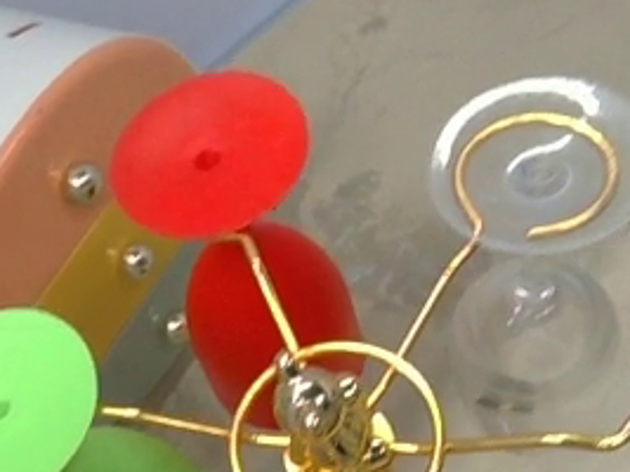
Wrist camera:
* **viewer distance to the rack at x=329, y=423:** 25.4 cm
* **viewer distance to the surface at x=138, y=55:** 50.2 cm
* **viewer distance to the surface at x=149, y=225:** 32.7 cm
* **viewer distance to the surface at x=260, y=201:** 32.6 cm
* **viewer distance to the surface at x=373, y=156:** 72.2 cm
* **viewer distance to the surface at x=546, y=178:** 31.1 cm
